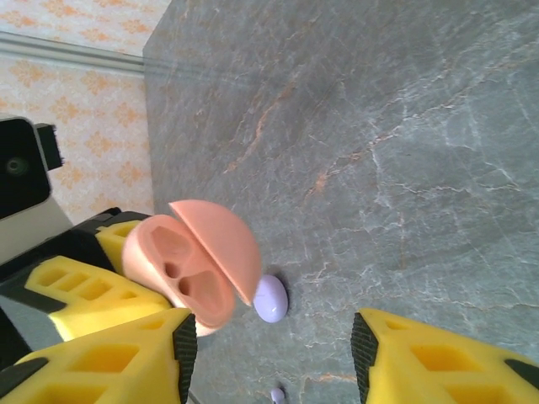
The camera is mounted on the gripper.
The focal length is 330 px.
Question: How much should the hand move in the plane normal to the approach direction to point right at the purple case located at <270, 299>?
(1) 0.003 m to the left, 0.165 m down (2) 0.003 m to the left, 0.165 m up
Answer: 1

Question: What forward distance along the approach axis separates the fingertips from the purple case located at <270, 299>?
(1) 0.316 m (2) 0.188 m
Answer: 2

